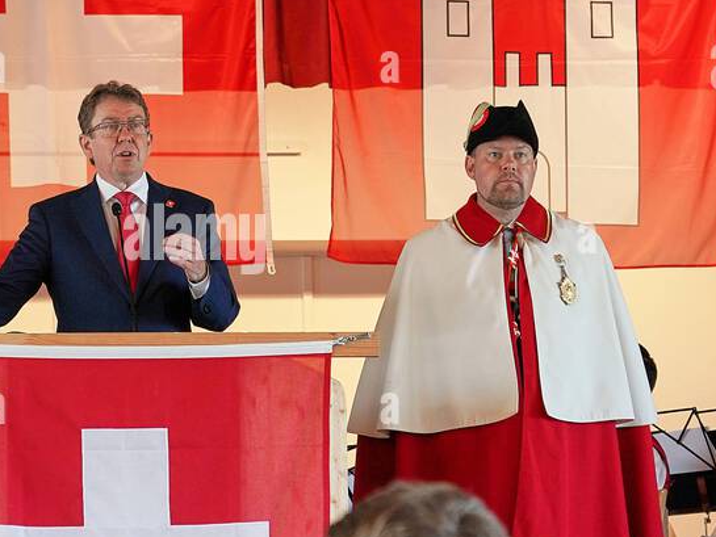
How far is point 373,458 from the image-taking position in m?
4.24

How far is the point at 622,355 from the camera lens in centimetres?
428

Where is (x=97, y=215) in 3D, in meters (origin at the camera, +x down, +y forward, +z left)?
(-0.12, 4.18, 0.60)

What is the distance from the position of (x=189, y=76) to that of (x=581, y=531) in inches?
98.2

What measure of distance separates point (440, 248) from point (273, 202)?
3.66m

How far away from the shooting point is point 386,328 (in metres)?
4.26

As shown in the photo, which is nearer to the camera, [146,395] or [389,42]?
[146,395]

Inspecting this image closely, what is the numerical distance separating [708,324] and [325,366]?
5.00m

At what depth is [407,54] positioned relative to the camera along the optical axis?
6.13m

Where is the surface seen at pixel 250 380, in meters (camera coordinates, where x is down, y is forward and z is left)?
(0.22, 3.51, 0.21)

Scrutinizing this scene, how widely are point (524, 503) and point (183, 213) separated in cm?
103

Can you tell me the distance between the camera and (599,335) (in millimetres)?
4248

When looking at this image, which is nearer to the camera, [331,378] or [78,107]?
[331,378]

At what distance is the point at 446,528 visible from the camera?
1719 millimetres

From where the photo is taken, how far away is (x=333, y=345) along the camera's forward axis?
359 cm

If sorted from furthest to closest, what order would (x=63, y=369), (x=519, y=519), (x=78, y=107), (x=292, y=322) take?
(x=292, y=322) > (x=78, y=107) > (x=519, y=519) > (x=63, y=369)

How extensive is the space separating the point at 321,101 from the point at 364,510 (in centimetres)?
625

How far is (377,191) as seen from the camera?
6.15 m

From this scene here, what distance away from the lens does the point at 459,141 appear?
6.16 meters

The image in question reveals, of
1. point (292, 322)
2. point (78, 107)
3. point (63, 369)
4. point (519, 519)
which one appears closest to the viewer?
point (63, 369)

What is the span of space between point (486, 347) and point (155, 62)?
2.23 m

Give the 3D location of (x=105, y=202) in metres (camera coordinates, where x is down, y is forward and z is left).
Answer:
(-0.15, 4.21, 0.59)
